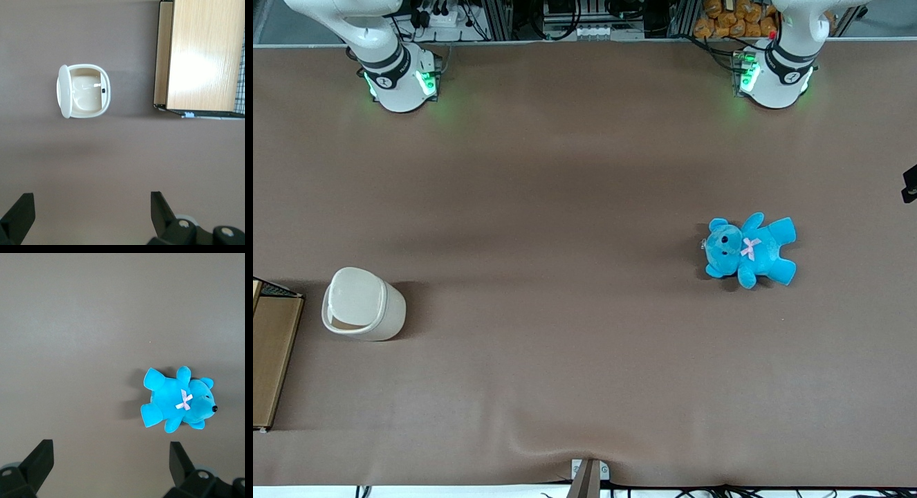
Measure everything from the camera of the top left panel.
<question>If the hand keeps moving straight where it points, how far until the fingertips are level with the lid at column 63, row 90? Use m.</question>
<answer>0.327</answer>
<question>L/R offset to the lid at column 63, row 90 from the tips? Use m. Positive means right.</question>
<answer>-0.095</answer>
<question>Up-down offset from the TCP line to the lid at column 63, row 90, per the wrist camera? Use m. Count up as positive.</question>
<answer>0.088</answer>
